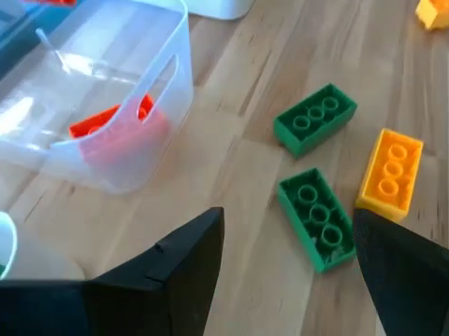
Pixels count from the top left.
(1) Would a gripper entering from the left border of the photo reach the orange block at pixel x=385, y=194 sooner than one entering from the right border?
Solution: No.
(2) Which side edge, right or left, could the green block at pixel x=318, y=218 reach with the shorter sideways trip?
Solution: Right.
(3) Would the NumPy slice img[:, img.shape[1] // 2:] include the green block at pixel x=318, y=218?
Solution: Yes.
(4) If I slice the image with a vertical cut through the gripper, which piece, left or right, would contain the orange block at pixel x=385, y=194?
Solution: Right.
